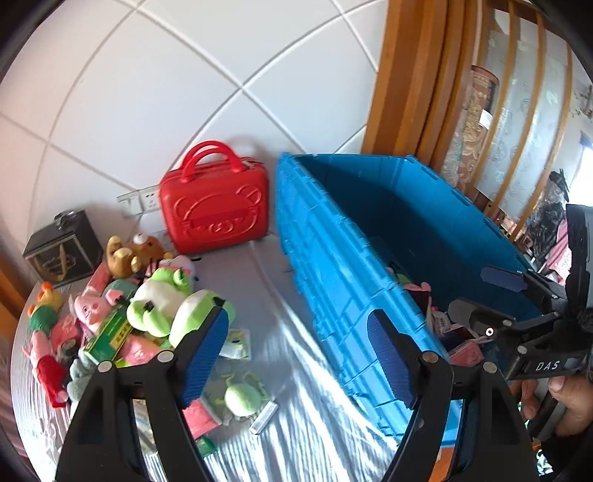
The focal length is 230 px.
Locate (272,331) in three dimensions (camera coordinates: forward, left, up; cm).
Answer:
(48.3, 4.9, -18.2)

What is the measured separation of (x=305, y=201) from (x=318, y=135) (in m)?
0.491

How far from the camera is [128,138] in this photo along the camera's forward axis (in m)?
0.452

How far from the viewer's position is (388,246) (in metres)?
0.718

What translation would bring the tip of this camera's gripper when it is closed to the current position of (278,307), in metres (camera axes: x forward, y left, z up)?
(0.397, 0.039, -0.103)

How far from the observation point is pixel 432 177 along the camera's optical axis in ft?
1.711

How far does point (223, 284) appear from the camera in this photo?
1.817 ft

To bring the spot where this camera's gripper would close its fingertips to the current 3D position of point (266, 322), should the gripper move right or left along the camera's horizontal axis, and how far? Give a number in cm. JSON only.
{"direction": "left", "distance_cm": 6.3}

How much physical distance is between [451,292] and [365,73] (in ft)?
2.573

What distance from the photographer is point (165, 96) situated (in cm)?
43.9

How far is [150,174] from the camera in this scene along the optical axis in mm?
555

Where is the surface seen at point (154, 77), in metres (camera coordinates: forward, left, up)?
(0.384, 0.366, 0.445)

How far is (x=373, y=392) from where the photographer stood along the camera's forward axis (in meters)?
0.269

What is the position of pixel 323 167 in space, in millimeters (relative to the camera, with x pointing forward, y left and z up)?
(536, -70, 199)

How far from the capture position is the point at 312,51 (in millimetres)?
522

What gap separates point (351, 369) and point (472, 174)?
58.77 inches

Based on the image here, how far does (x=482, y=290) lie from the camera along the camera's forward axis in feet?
1.375

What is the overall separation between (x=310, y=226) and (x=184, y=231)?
0.366 m

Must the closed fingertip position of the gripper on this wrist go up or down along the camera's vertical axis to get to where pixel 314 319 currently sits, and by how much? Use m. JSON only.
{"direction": "down", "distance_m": 0.110}

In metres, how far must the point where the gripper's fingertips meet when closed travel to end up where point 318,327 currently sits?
0.324

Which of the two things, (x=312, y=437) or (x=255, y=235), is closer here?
(x=312, y=437)

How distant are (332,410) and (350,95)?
935 millimetres

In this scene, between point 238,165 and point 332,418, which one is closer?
point 332,418

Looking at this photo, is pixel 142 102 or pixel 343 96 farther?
pixel 343 96

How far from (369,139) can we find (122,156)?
82.2cm
